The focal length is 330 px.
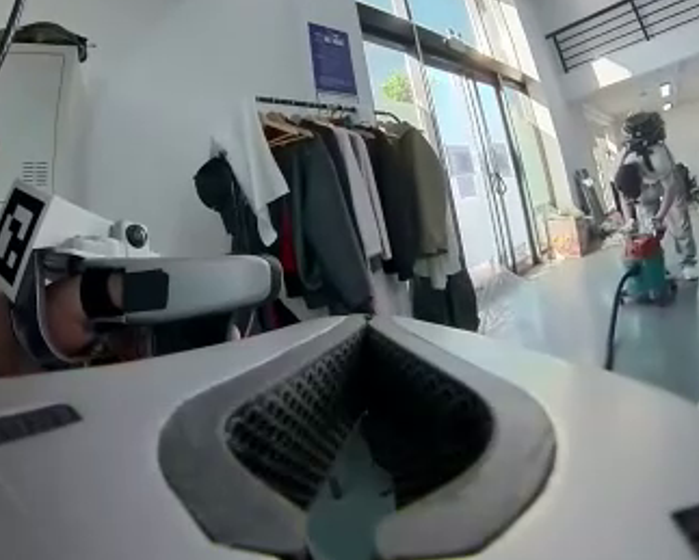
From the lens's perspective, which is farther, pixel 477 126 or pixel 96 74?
pixel 477 126

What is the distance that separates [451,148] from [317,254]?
2.25 meters

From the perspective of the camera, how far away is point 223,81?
1.30m

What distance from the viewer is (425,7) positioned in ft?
9.09

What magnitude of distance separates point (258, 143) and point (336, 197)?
0.37 m

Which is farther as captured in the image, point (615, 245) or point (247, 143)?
point (615, 245)

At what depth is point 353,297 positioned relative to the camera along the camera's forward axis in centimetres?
120.0

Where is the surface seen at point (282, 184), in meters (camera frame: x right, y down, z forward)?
(-0.258, -0.348, 1.193)

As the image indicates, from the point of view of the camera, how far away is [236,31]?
1.29 m

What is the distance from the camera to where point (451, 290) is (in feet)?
6.26

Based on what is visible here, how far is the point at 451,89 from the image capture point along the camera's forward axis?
287.0 cm

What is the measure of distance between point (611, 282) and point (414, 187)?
2.35 metres

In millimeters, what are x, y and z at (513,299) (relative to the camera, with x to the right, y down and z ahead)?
(1499, 245, 2923)

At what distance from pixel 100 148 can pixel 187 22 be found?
0.74 metres

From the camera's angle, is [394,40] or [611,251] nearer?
[394,40]

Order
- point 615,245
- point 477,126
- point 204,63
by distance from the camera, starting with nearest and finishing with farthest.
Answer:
1. point 204,63
2. point 477,126
3. point 615,245

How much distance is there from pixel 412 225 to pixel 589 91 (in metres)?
5.33

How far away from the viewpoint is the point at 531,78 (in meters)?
3.79

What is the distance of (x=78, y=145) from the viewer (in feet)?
3.32

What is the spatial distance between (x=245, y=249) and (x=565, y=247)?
400.0 cm

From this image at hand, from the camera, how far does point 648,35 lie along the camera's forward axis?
2.99 m

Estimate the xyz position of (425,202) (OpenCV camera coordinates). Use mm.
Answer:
(346, -343, 1443)

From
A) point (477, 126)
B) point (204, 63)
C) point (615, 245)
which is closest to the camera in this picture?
point (204, 63)
